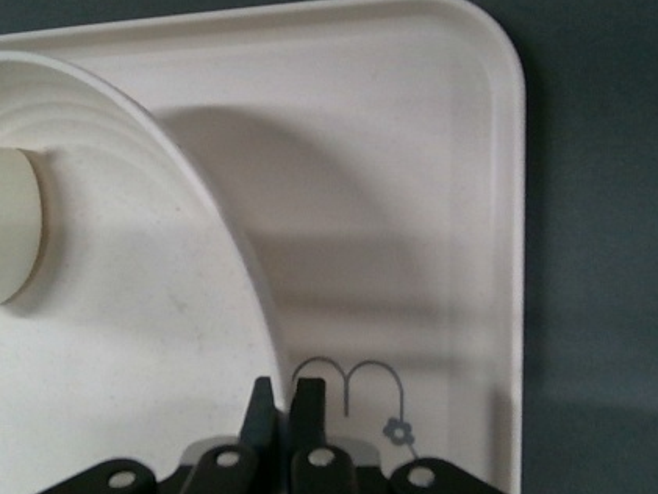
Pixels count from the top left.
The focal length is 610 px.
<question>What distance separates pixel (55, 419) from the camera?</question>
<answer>8.7in.</answer>
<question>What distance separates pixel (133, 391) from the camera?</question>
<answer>8.3in.</answer>
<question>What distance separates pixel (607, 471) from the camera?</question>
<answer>7.6in.</answer>
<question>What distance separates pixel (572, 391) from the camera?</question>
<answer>7.7in.</answer>
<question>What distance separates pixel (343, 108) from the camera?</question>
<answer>8.1in.</answer>
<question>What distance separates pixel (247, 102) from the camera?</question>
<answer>8.5in.</answer>
